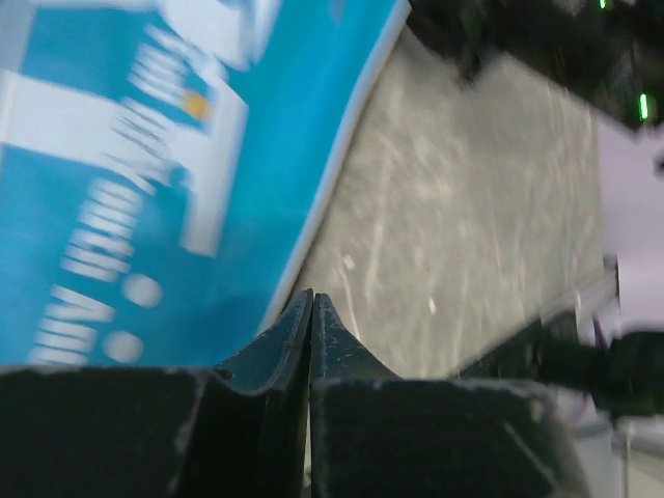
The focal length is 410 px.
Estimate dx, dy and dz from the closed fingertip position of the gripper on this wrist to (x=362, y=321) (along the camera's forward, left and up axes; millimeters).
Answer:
(157, -30, -35)

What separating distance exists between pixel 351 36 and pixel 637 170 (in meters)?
0.578

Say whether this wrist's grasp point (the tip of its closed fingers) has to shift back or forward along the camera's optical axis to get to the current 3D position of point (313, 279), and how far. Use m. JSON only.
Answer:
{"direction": "forward", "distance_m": 0.127}

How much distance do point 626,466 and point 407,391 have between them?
0.949 meters

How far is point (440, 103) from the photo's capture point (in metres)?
0.356

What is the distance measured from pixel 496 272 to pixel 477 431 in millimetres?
427

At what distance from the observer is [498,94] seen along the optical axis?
41.6 cm

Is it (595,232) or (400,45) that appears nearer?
(400,45)

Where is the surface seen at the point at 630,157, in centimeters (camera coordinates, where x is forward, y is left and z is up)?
(60.8, -45.4, 14.3)

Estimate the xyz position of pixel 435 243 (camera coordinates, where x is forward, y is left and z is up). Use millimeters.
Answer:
(358, -92, 7)

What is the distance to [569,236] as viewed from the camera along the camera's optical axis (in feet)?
1.776

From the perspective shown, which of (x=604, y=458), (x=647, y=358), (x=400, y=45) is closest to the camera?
(x=400, y=45)

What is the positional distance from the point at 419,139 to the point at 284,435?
12.36 inches

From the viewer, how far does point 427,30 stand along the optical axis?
0.885ft

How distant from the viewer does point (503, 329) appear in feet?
1.445

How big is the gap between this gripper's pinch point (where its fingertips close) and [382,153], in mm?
193

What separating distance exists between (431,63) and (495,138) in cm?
11.7

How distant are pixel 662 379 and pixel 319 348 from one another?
409mm

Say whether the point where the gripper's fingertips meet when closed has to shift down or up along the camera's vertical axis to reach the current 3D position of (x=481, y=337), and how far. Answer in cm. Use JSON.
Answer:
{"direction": "down", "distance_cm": 7.0}

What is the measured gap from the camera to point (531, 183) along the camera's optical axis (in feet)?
1.539

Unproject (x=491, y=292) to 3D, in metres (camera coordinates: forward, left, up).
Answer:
(0.420, -0.167, -0.042)

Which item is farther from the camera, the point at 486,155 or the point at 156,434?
the point at 486,155

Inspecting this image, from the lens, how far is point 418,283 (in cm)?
34.6

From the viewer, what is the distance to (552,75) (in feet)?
0.802

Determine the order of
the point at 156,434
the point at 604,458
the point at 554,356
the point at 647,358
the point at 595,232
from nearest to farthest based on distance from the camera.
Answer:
1. the point at 156,434
2. the point at 647,358
3. the point at 554,356
4. the point at 595,232
5. the point at 604,458

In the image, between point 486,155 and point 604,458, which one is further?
point 604,458

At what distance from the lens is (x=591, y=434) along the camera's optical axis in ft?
2.017
